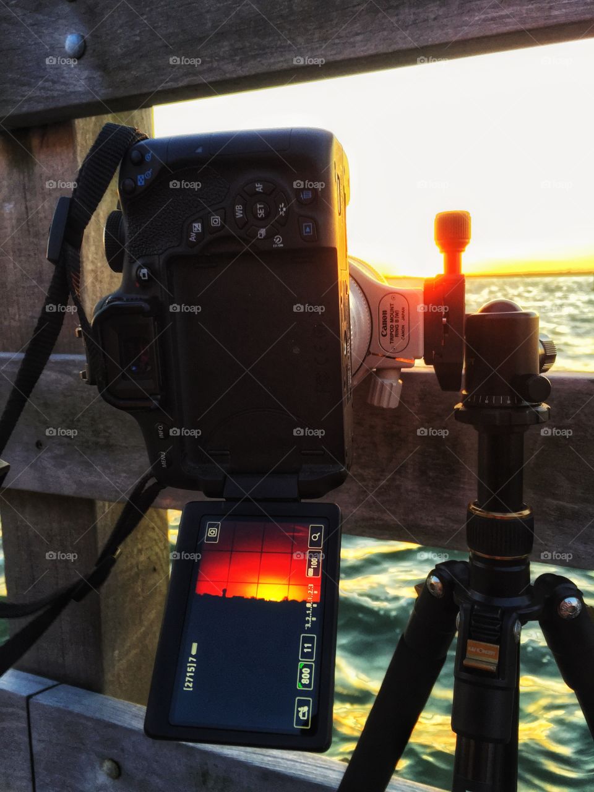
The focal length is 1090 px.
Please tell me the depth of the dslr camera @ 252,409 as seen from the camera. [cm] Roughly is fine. 41
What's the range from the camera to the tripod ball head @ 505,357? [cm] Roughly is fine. 41
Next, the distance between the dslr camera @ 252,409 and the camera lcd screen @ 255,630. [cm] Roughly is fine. 8
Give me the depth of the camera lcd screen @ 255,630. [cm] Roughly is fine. 39
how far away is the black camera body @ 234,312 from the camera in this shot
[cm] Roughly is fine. 41
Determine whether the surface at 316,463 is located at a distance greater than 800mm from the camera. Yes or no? No.
